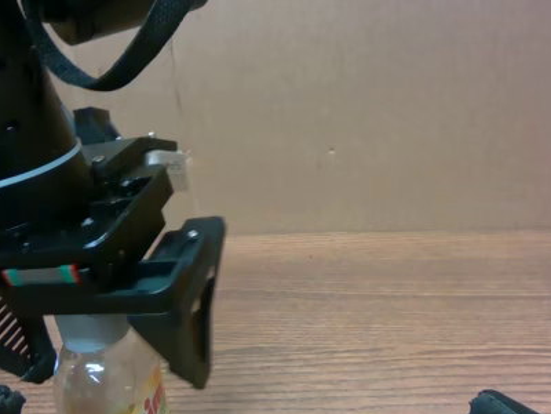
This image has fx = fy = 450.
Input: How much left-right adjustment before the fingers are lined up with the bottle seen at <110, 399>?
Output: It comes to 6.6 cm to the left.
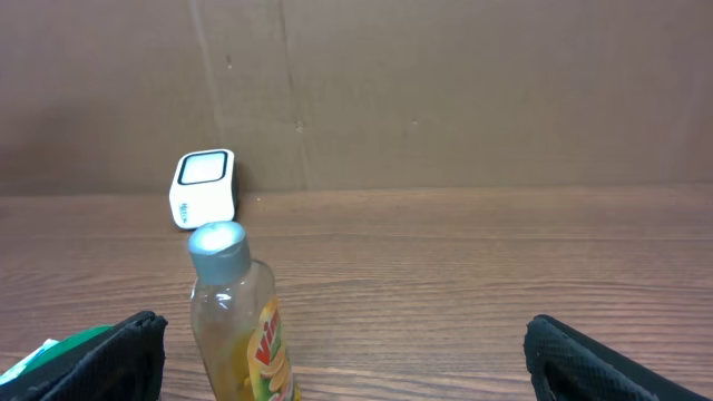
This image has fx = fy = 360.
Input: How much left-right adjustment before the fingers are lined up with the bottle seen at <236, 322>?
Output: It comes to 6.6 cm to the left.
